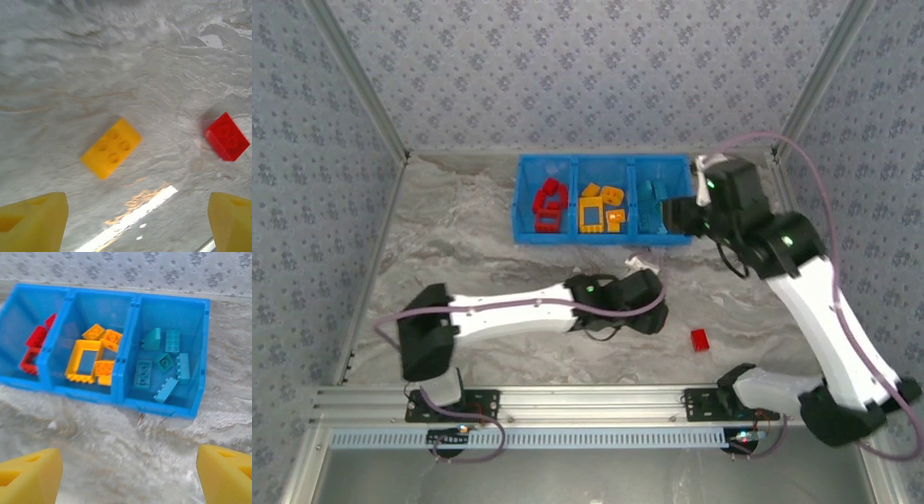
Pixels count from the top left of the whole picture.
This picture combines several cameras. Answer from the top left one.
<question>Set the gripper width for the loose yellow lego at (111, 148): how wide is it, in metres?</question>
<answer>0.031 metres</answer>
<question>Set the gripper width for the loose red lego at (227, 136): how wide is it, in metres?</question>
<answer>0.036 metres</answer>
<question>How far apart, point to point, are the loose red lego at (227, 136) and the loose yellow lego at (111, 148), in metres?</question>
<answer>0.129 metres</answer>
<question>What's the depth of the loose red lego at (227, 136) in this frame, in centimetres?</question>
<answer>22.8 centimetres</answer>
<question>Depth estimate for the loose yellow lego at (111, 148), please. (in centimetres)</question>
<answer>20.1 centimetres</answer>
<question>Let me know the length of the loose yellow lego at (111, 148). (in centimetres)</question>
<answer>5.9 centimetres</answer>
